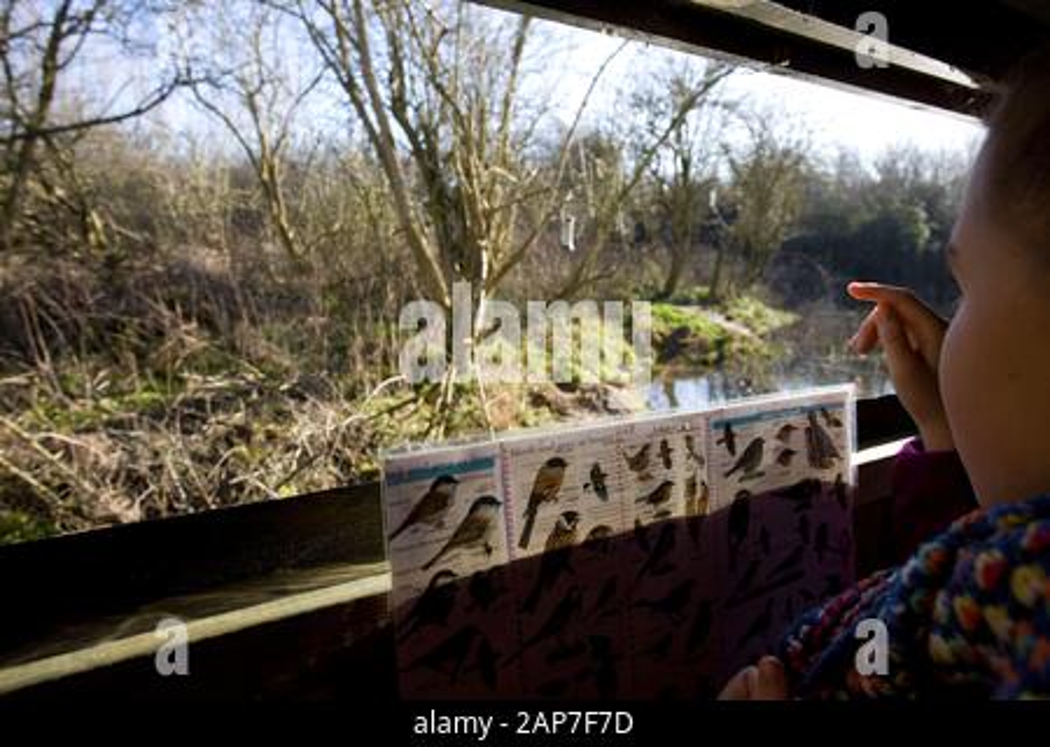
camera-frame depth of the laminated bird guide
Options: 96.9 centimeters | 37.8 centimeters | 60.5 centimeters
60.5 centimeters

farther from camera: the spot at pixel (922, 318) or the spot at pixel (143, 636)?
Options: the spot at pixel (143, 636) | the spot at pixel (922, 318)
the spot at pixel (922, 318)

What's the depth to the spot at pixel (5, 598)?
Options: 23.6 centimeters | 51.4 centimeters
51.4 centimeters

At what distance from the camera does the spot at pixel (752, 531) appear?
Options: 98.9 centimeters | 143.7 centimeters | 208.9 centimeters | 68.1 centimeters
68.1 centimeters

